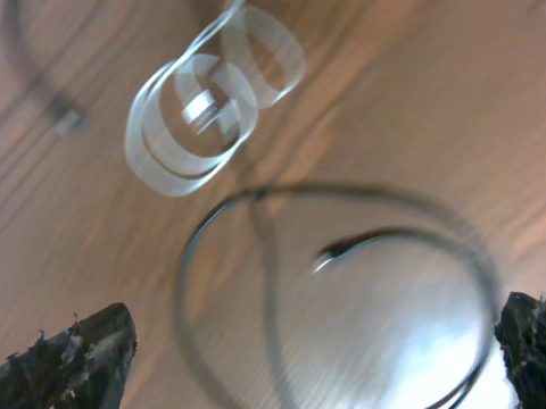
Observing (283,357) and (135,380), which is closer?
(283,357)

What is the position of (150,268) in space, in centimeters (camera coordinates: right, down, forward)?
(-10.9, 5.8, 34.4)

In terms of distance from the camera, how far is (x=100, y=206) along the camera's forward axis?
1.158ft

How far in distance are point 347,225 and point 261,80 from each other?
145 millimetres

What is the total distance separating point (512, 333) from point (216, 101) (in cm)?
29.1

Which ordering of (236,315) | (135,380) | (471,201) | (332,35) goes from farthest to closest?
1. (135,380)
2. (236,315)
3. (332,35)
4. (471,201)

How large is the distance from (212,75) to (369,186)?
167 millimetres

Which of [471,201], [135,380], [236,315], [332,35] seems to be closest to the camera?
[471,201]

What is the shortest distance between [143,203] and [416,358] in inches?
10.71

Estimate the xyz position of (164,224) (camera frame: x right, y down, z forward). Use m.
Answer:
(-0.096, 0.018, 0.340)

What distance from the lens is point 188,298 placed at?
33.7 centimetres

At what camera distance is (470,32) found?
0.282m

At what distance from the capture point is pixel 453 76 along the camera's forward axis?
286mm

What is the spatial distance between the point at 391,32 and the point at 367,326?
0.807 ft

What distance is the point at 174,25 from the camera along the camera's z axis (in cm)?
33.4

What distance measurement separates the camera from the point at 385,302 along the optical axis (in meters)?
0.301

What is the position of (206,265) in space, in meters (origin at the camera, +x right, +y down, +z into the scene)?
(-0.058, 0.054, 0.333)

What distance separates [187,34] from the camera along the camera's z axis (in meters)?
0.332

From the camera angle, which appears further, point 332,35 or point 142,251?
point 142,251

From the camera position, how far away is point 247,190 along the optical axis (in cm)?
32.3

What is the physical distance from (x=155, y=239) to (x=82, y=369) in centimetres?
27.3

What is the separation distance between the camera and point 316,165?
0.310m

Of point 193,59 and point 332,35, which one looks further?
point 193,59
